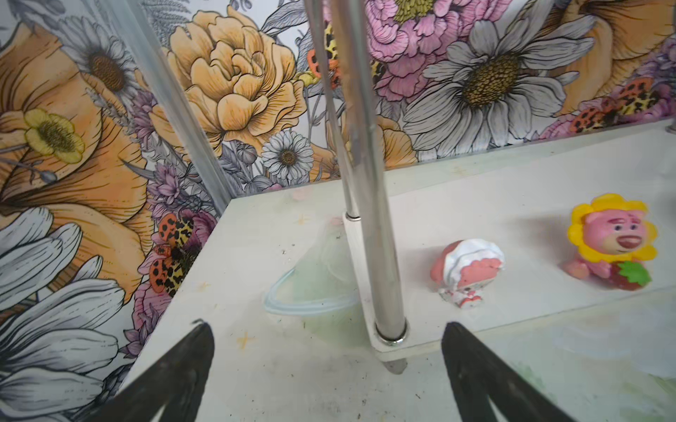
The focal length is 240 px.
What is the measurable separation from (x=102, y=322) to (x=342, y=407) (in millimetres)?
339

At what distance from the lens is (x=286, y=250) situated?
41.5 cm

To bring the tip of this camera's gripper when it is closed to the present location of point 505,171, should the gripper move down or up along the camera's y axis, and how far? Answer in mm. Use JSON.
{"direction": "up", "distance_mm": 93}

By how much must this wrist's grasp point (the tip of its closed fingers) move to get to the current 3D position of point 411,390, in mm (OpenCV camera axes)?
(79, 118, 133)

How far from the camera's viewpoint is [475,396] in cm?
8.0

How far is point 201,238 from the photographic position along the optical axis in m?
0.54

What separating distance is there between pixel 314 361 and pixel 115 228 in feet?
1.14

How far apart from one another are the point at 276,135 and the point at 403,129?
0.949ft

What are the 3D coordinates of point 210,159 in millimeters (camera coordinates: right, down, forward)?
(-282, -96, 561)

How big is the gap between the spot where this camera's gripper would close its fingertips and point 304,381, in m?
0.21

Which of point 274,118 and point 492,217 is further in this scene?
point 274,118

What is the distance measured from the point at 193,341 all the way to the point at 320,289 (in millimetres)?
267

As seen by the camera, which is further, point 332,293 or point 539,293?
point 332,293

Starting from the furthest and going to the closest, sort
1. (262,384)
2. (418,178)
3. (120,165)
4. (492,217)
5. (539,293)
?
(418,178) > (120,165) > (492,217) > (262,384) > (539,293)

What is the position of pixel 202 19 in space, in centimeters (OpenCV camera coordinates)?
(-23.4, -31.5, 43.5)

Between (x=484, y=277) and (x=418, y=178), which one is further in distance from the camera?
(x=418, y=178)

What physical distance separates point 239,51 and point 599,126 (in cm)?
77.1

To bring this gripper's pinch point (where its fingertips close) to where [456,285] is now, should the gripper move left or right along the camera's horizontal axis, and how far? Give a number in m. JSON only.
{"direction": "right", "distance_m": 0.099}

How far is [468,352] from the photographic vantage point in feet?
0.26

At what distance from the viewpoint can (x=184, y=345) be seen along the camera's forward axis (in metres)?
0.08

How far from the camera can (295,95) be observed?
500 mm

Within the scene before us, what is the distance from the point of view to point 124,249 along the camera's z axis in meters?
0.37

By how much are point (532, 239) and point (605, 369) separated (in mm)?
113

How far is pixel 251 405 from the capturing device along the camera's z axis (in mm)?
247

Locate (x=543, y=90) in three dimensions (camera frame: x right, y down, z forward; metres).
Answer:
(0.430, -0.212, 0.476)

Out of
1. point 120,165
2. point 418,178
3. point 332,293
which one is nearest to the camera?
point 332,293

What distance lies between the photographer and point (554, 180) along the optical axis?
0.30m
